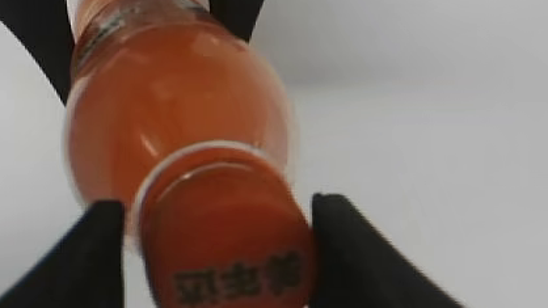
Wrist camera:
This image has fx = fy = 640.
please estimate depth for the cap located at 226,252 98 mm
